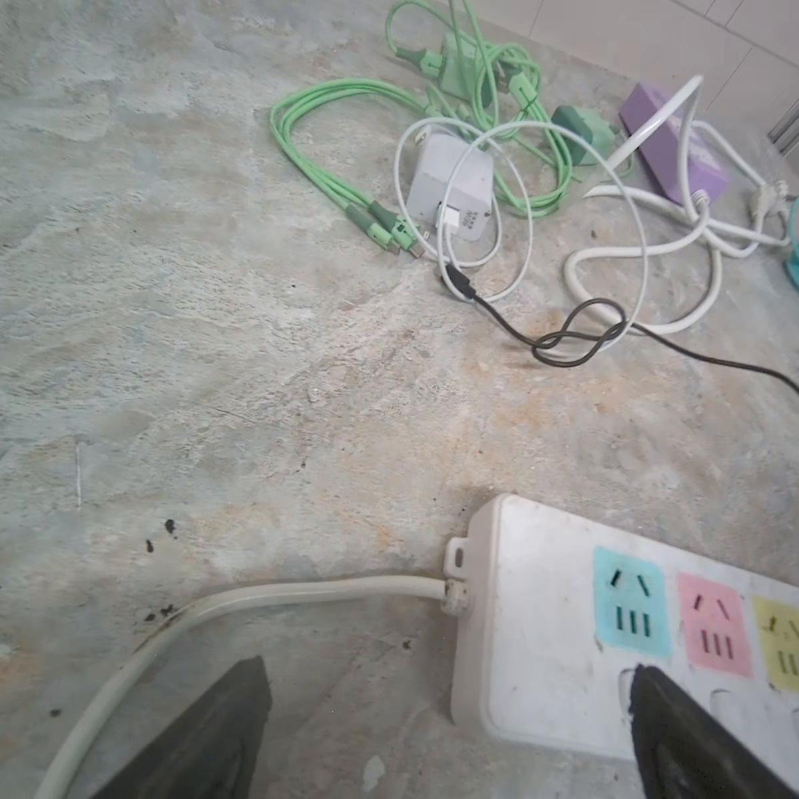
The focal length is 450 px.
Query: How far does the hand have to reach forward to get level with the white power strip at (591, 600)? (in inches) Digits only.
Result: 2.4
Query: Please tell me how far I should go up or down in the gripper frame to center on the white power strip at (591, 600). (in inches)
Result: down by 1.7
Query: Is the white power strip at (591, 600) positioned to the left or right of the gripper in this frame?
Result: right
